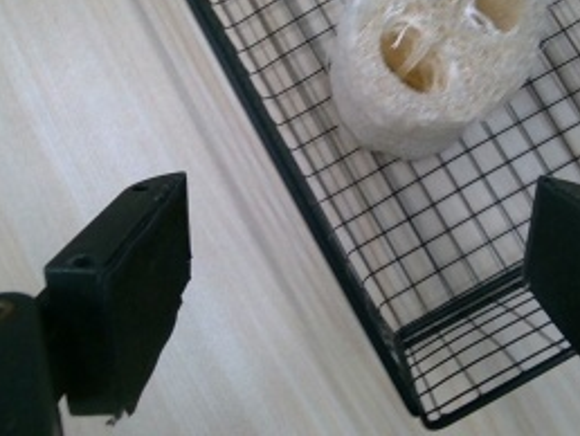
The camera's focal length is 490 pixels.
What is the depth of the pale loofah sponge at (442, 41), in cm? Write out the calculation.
Physical span ≈ 5.8 cm
Edges: (345, 6), (528, 73)
Apparent span = √((528 - 345)² + (73 - 6)²) = 195 px
Distance = focal length · physical span / apparent span = 490 · 5.8 / 195 = 14.6 cm
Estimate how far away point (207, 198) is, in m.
0.225
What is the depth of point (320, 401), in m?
0.215
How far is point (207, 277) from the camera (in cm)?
22.3
